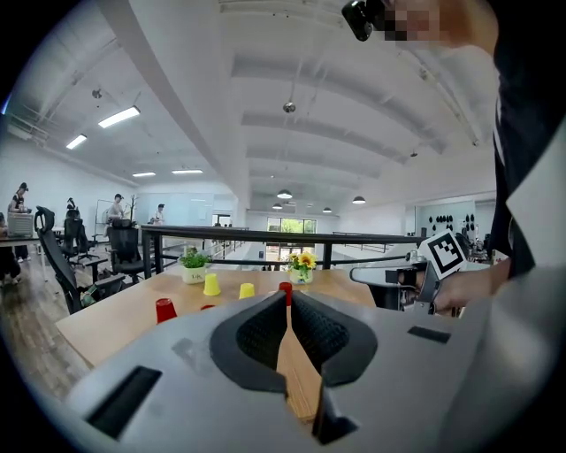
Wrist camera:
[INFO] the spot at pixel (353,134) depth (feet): 10.3
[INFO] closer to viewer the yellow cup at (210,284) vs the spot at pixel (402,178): yellow cup at (210,284)
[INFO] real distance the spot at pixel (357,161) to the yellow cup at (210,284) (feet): 18.0
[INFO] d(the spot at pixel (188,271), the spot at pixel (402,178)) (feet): 20.7
